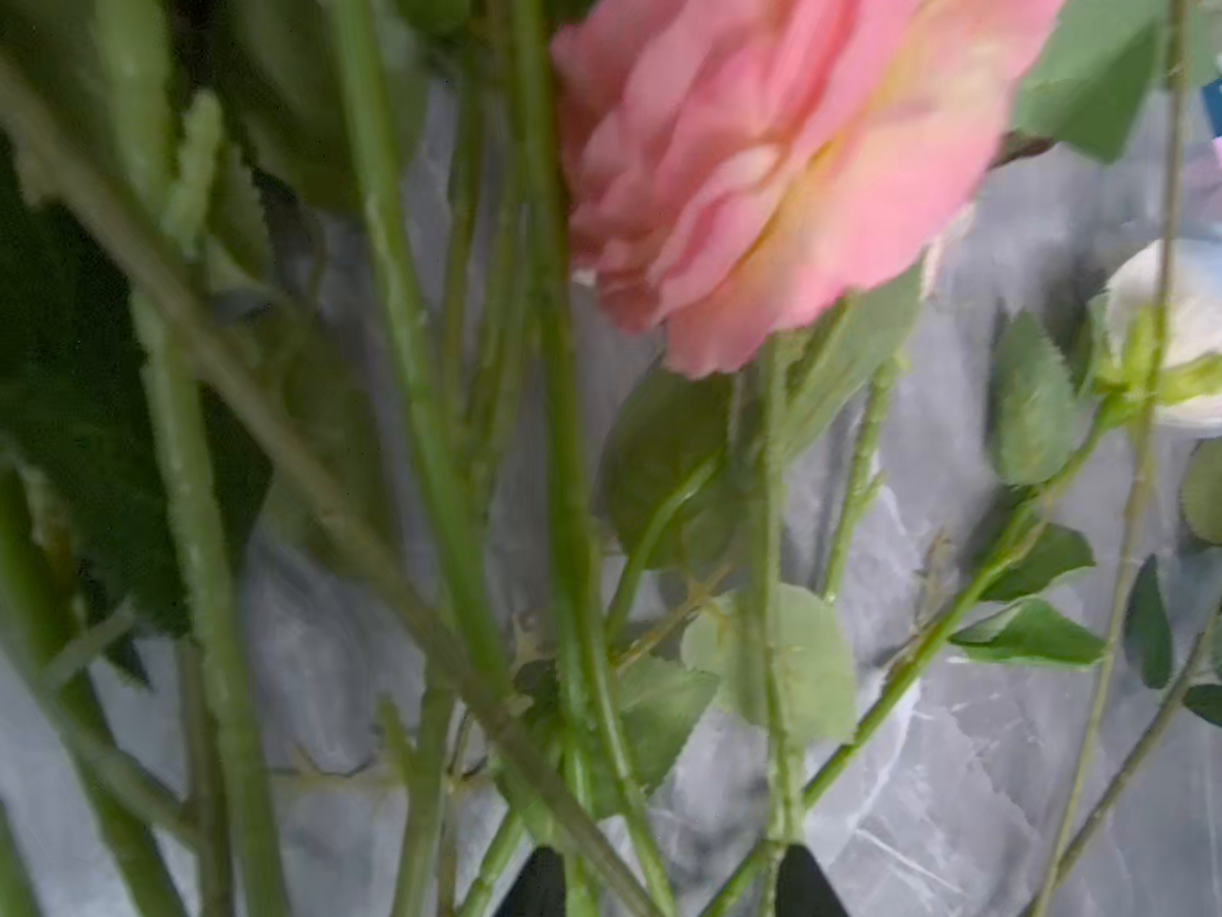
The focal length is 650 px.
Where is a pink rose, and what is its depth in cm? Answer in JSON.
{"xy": [785, 75], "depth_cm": 7.6}
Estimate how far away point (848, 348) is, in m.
0.137
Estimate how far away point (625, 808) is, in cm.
13.3
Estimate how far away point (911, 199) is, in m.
0.086
